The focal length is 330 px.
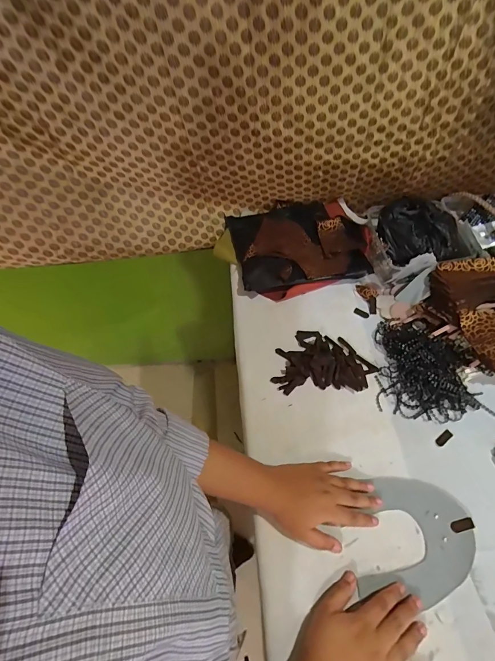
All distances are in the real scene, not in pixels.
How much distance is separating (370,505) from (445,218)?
0.51m

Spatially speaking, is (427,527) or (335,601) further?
(427,527)

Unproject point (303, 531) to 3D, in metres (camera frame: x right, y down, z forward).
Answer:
(0.067, 0.244, 0.397)

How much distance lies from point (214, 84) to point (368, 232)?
0.38 metres

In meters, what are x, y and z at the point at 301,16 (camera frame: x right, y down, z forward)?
(0.069, -0.397, 0.416)

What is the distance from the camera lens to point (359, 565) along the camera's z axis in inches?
15.79

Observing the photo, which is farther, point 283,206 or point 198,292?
point 198,292

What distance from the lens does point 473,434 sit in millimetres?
484

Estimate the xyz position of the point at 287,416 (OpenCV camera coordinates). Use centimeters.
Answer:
(6.0, 13.0, 49.4)

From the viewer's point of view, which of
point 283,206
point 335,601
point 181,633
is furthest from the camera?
point 283,206

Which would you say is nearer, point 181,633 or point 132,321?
point 181,633

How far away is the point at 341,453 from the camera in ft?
1.53

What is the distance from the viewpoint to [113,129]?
54.1 centimetres

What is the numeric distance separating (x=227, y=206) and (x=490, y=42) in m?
0.48

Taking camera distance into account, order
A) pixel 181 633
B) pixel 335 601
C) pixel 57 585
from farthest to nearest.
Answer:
pixel 335 601, pixel 181 633, pixel 57 585

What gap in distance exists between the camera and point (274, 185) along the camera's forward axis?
67.6cm

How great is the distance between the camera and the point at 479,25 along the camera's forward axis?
0.44 m

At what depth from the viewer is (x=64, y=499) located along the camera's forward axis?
162 mm

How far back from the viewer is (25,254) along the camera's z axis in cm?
62.8

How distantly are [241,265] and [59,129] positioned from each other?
0.38m

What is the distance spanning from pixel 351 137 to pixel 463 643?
2.333 ft

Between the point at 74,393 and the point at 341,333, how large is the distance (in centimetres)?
47.0

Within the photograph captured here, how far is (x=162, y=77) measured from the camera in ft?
1.56
